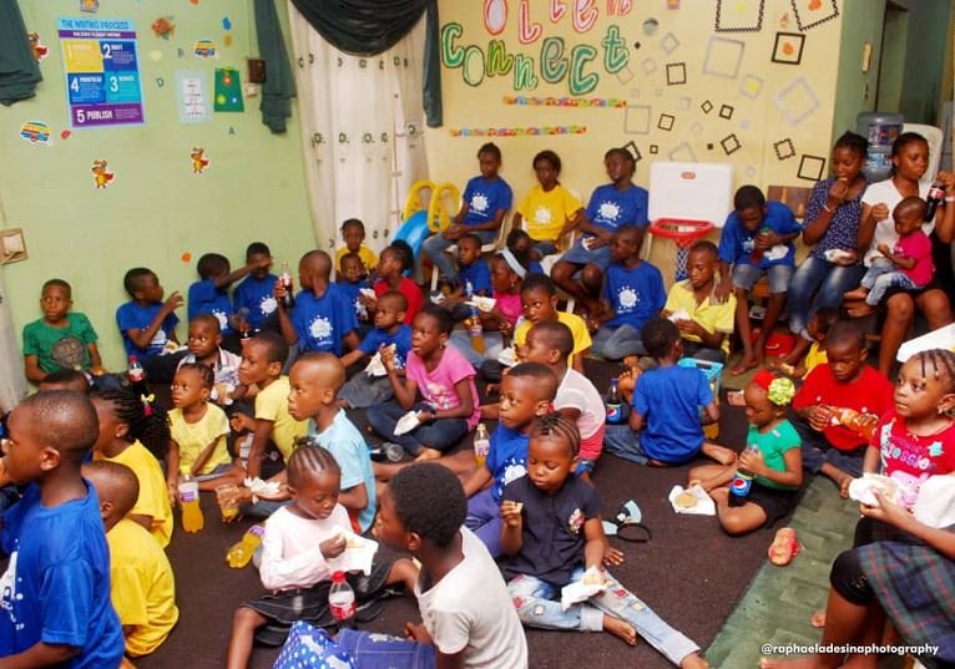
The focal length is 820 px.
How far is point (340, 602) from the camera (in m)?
2.95
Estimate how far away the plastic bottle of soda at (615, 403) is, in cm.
498.4
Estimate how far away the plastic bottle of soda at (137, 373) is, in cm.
502.0
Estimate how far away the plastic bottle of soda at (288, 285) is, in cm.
621.1
